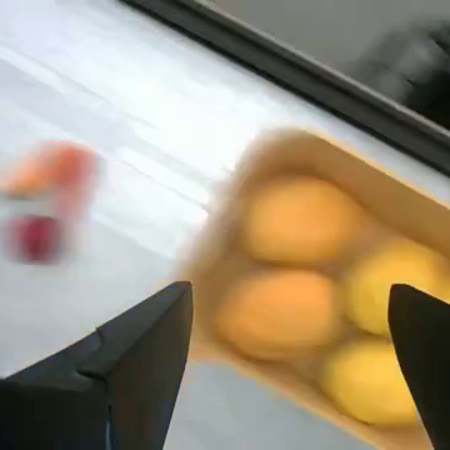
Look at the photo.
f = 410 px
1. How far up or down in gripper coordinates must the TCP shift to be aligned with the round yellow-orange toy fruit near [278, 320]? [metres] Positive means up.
-0.081
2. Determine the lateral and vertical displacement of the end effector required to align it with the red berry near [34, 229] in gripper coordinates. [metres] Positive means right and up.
(-0.163, -0.042)
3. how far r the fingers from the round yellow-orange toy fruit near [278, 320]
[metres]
0.139
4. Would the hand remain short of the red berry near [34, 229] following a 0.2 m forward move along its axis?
No.
